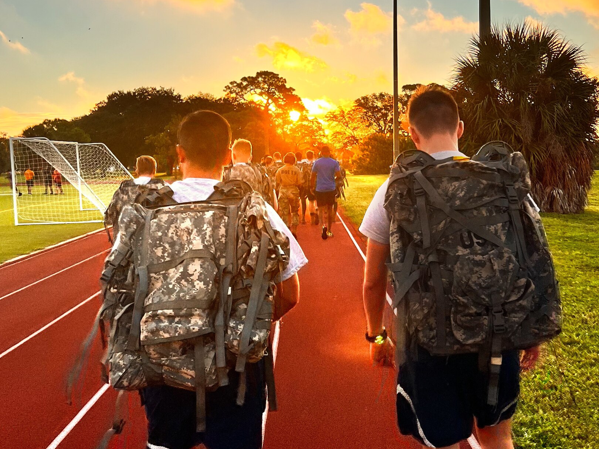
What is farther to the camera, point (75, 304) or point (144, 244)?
point (75, 304)

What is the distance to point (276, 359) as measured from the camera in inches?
211

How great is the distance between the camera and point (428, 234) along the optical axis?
76.7 inches

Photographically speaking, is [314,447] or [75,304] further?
[75,304]

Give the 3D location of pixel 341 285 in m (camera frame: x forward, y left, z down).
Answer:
(8.39, -0.68, 0.97)

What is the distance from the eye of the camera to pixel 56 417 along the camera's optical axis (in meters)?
4.40

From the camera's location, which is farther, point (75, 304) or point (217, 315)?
point (75, 304)

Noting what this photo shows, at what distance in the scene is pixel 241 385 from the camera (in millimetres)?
2093

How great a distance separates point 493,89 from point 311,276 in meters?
10.6

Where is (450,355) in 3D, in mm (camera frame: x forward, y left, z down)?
(2012, -584, 507)

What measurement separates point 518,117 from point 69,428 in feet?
51.4

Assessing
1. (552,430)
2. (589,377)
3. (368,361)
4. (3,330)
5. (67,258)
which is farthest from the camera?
(67,258)

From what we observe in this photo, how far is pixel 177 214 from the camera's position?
2104 mm

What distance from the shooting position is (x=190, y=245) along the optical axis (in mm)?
2053

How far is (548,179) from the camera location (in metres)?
16.6

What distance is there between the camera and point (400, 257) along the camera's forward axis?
2011mm

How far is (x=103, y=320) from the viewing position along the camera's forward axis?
7.20 feet

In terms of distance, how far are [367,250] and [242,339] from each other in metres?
0.65

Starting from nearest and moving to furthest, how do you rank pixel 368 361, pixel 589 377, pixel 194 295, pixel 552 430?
pixel 194 295 → pixel 552 430 → pixel 589 377 → pixel 368 361

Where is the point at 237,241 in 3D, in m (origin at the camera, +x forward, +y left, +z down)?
(2.07, 0.24, 0.07)

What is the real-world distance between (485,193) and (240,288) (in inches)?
39.8

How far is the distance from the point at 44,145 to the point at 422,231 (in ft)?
68.9

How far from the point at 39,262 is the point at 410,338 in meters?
11.5
